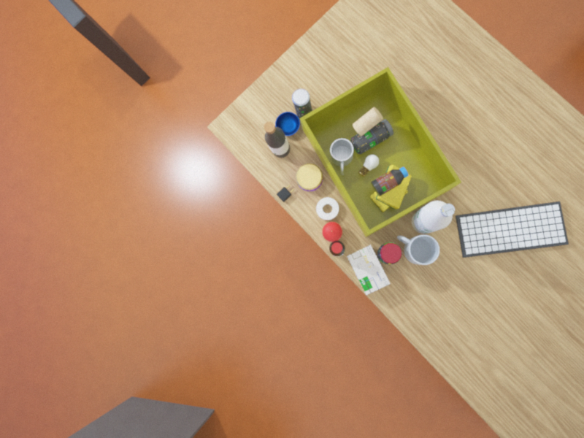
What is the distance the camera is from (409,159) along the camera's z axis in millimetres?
1333

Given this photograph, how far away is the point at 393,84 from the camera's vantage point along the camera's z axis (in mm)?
1259

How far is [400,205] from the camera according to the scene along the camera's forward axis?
1.273 metres

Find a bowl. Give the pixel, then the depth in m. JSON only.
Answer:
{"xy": [287, 123], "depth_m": 1.390}

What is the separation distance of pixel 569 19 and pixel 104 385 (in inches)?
116.27

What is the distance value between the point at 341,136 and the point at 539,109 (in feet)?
1.992

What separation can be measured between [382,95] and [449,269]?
58.7 cm

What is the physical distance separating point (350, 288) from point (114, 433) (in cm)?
119.0

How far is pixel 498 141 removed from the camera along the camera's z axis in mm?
1310

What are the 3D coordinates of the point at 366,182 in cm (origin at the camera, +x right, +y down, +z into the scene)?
(23.4, -11.6, 134.2)

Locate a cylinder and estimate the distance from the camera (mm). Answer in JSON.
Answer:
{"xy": [367, 121], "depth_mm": 1251}

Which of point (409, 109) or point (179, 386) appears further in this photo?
point (179, 386)

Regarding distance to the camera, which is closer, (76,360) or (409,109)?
(409,109)

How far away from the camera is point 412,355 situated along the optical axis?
2011 mm

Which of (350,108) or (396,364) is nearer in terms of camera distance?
(350,108)

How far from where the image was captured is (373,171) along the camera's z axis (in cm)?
134.3

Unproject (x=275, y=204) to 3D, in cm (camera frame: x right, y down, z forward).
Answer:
(-8.3, -7.2, 216.0)

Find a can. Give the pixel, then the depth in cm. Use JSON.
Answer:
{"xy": [301, 102], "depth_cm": 125.7}

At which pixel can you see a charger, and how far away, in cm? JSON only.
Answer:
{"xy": [284, 193], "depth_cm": 135.4}

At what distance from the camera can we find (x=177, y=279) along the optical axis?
218.2cm

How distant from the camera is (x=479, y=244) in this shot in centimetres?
127.0
